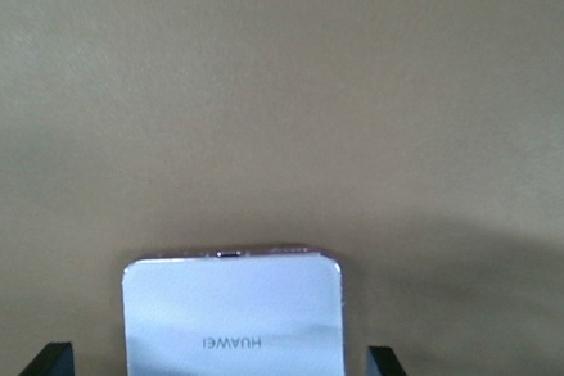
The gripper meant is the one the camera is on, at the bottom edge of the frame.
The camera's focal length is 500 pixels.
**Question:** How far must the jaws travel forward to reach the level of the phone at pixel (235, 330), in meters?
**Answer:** approx. 0.009 m

